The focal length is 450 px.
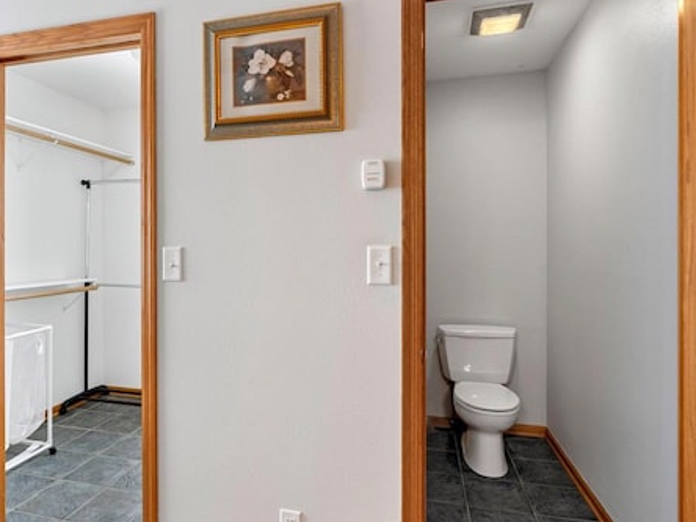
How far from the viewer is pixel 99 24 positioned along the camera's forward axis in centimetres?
159

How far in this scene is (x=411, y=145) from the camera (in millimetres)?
1418

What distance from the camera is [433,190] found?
3360 millimetres

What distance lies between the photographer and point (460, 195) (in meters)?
3.33

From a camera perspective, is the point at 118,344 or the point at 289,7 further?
the point at 118,344

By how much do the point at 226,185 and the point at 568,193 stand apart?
6.91 feet

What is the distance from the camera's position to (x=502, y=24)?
8.30 ft

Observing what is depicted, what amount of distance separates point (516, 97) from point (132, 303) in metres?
3.38

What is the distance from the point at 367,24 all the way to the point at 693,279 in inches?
45.9

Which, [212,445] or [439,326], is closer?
[212,445]

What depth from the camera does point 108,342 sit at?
3782 millimetres

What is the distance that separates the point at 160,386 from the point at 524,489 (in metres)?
2.02

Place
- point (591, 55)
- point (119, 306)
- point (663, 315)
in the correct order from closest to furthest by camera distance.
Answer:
point (663, 315)
point (591, 55)
point (119, 306)

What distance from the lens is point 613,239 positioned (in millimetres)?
2160

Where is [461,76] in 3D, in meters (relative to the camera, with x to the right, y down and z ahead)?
(0.78, -1.29, 3.28)

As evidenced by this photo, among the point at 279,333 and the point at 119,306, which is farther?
the point at 119,306

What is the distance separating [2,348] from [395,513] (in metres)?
1.73

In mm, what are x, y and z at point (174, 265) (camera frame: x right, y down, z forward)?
(-616, 17, 1546)

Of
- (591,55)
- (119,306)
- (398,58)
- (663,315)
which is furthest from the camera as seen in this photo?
(119,306)

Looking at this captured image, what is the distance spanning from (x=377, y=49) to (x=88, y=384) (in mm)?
3612

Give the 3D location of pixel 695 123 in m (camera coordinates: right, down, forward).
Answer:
(0.89, -0.36, 1.29)

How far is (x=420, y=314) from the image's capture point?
144cm

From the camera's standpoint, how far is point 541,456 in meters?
2.96
